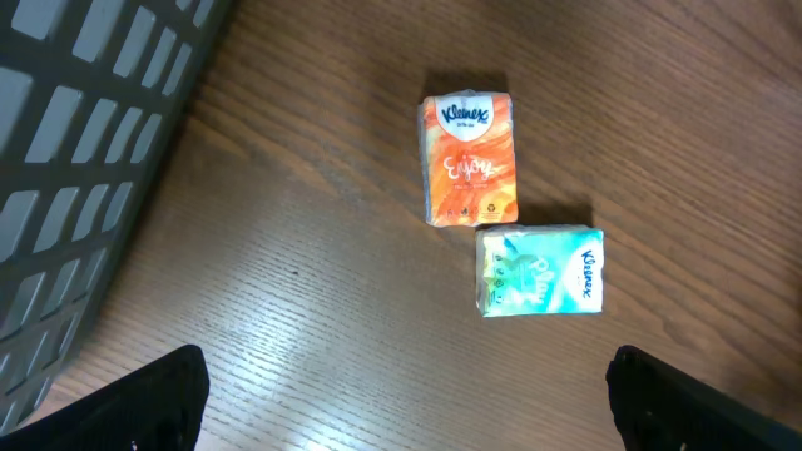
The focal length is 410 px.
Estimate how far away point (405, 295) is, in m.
0.265
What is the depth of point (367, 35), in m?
0.247
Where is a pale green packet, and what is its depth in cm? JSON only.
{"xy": [539, 262], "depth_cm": 23.7}
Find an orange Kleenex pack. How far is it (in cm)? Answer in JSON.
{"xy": [466, 118], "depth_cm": 23.0}
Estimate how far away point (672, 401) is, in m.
0.072
